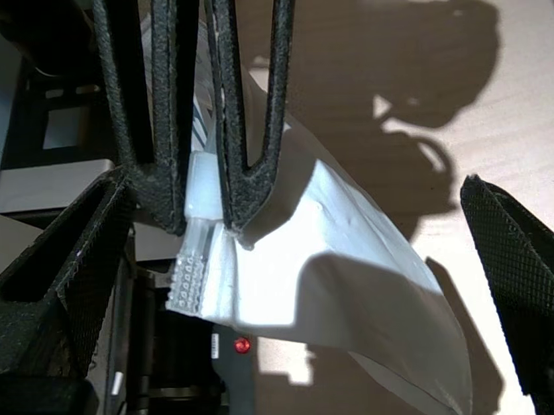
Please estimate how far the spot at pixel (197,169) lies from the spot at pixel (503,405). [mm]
From the spot at pixel (197,169) to the spot at pixel (503,405) it is 194 mm.

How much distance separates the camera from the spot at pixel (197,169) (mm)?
From where the picture was taken, the spot at pixel (197,169) is about 78 mm away.

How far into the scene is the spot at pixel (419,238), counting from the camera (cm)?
The distance between the lens and the spot at pixel (419,238) is 23.1 cm.

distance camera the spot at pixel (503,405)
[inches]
Along the camera's viewing axis, the spot at pixel (503,405) is 7.8 in out.

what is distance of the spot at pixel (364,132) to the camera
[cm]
In camera coordinates, the spot at pixel (364,132) has a depth of 25.8 cm.

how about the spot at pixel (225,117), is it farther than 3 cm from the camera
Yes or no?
Yes.

